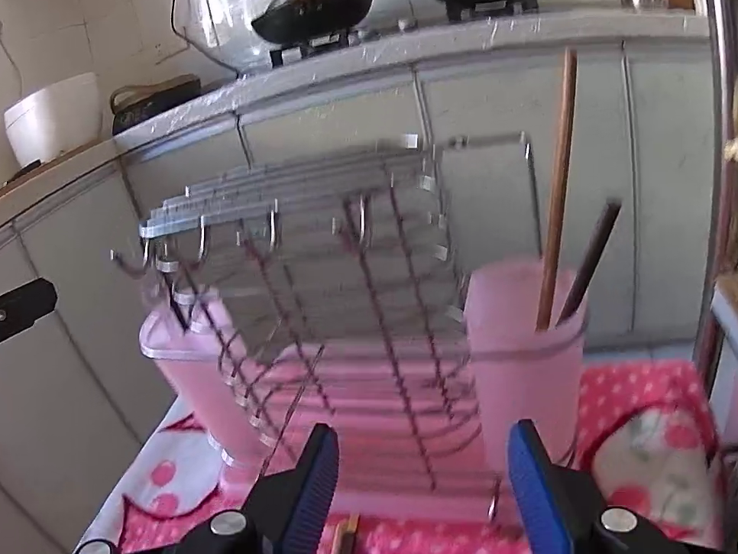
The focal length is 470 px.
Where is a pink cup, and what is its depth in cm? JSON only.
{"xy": [526, 362], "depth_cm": 20.7}
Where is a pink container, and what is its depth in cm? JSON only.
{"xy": [194, 370], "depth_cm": 27.0}
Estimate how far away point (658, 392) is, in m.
0.350
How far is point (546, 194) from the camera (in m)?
0.894
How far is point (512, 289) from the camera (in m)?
0.227
